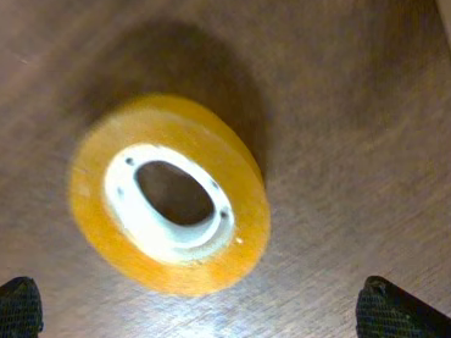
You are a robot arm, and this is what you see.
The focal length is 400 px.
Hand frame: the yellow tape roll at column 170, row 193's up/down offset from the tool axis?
up: 5 millimetres
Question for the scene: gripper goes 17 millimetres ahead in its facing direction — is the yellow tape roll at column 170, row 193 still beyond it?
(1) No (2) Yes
2
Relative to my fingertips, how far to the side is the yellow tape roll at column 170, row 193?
left: 10 millimetres
